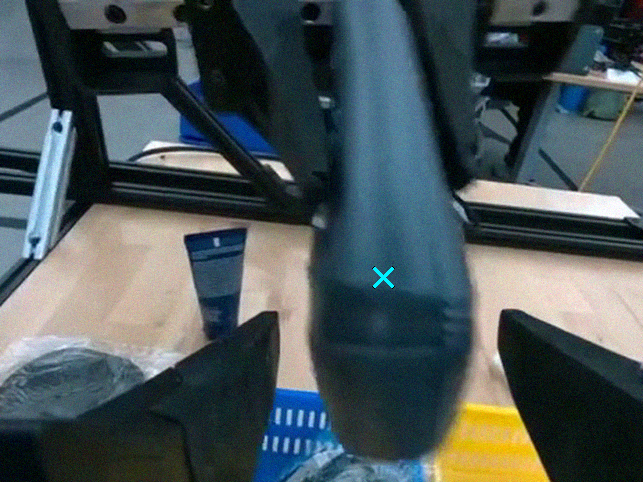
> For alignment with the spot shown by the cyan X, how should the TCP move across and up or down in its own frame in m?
left 0.002, up 0.016
